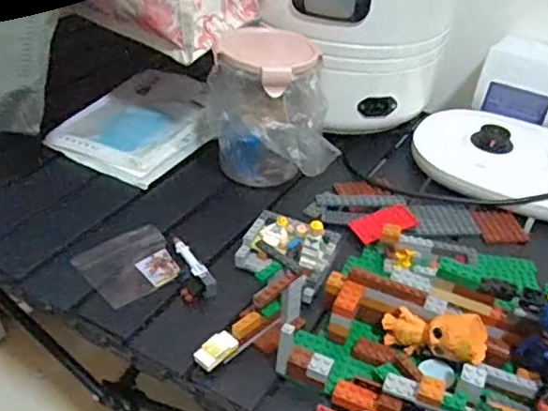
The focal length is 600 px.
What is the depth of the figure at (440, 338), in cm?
46.7
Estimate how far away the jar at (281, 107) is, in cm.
63.9
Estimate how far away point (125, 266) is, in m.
0.546
